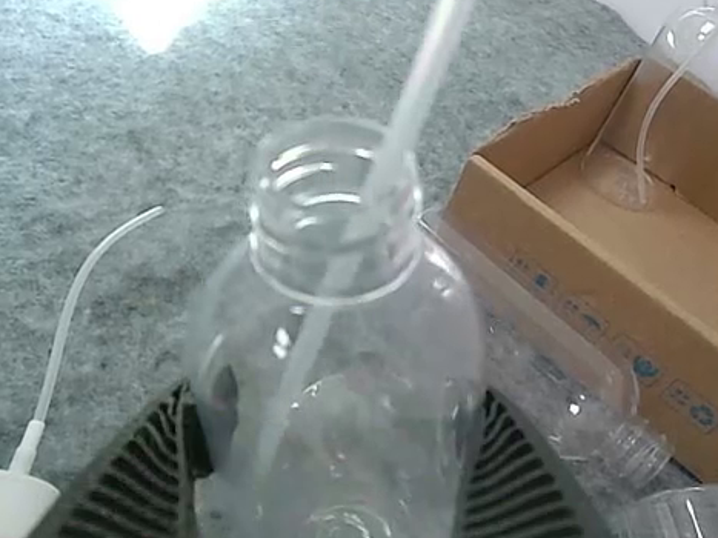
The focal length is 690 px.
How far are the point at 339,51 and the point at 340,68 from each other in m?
0.01

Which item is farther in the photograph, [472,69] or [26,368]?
[472,69]

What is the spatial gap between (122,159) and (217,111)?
49 millimetres

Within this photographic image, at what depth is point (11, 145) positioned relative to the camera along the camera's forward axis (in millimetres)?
260

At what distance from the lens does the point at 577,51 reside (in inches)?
15.74

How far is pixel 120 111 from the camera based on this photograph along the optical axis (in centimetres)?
28.3

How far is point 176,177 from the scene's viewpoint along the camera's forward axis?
0.27m

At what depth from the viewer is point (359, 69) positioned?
338 millimetres

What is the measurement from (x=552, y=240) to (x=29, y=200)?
0.610 feet

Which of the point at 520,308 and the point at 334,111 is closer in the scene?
the point at 520,308

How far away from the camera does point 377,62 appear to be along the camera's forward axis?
346 mm

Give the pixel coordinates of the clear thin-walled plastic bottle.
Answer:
(334, 386)

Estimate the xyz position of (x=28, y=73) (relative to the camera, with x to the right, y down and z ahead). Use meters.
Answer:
(-0.136, -0.080, 0.284)

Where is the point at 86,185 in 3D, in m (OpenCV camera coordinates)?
(-0.100, -0.031, 0.256)

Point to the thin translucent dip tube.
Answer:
(426,48)

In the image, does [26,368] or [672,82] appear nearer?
[26,368]

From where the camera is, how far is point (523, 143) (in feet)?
0.93

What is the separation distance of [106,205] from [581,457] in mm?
187

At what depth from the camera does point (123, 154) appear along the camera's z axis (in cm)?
26.9

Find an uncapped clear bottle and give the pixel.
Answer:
(575, 392)
